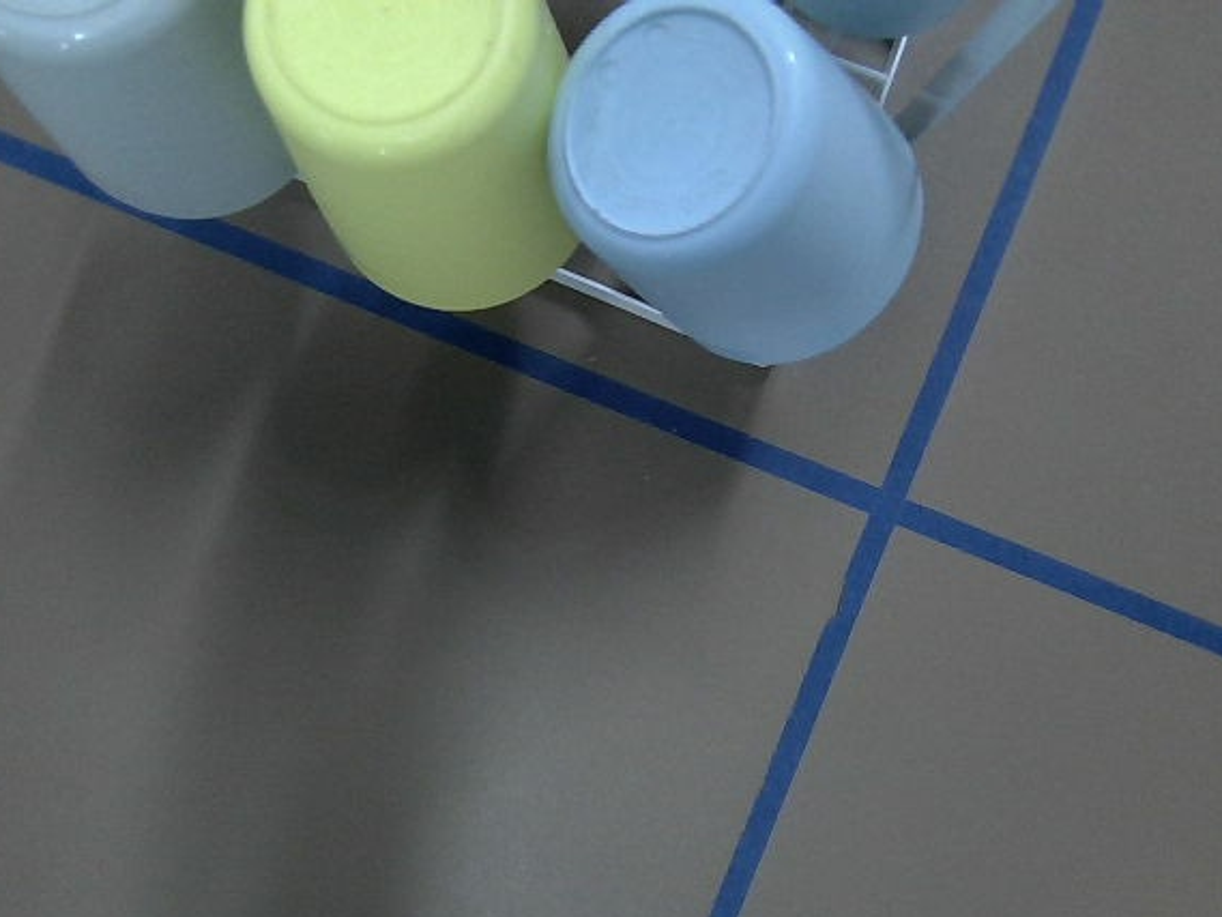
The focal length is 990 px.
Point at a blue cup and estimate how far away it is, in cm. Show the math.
Pixel: (731, 172)
Opposite edges: (628, 285), (840, 65)
Span in the image = √((840 - 628)² + (285 - 65)²) = 306 px
True span ≈ 5.9 cm
Depth = focal length × true span / span in the image = 990 × 5.9 / 306 = 19.1 cm
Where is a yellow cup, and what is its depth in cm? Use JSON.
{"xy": [419, 142], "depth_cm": 18.7}
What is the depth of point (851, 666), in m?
0.357
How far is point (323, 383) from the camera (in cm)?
34.3
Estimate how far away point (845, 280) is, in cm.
22.8
